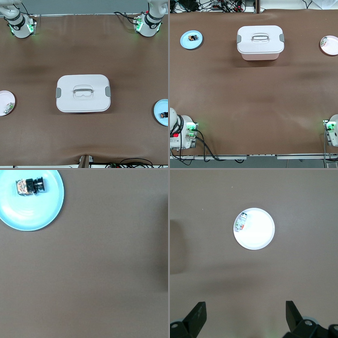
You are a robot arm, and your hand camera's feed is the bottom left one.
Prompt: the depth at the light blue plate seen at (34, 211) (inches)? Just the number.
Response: 23.8

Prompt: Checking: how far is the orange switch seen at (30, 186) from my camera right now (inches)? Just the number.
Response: 22.9

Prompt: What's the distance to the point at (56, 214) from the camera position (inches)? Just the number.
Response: 23.6

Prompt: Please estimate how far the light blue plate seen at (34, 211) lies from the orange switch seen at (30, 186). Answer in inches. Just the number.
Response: 2.5

